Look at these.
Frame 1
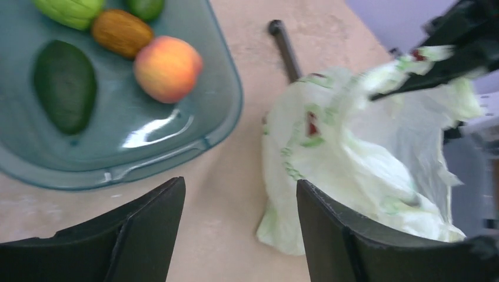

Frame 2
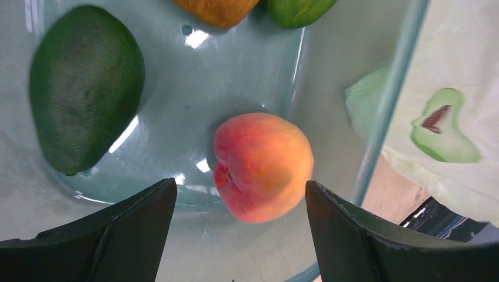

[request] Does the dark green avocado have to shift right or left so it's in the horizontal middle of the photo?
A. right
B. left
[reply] A
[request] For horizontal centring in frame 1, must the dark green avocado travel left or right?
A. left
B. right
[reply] B
